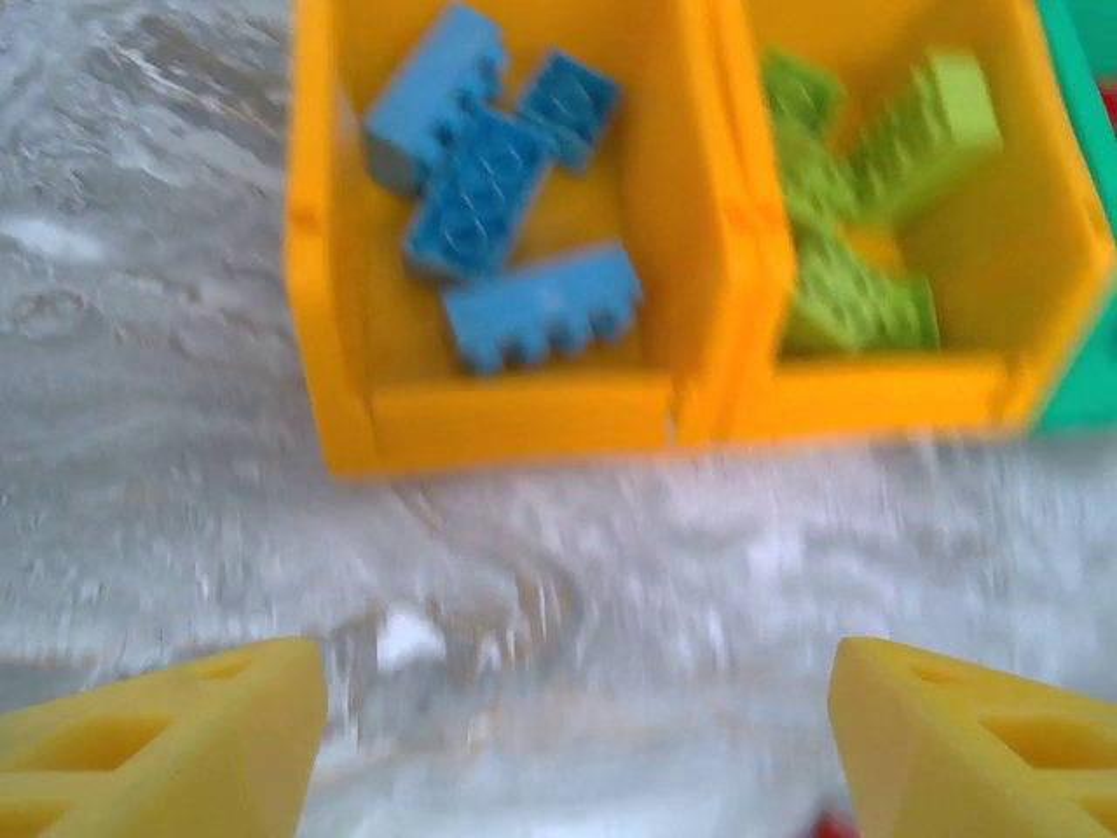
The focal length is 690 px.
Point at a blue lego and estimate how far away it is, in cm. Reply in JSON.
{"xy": [571, 100], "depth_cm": 25.2}
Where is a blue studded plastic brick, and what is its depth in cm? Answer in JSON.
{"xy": [451, 74], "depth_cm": 23.3}
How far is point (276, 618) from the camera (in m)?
0.214
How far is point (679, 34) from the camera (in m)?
0.205
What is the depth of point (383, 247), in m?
0.246
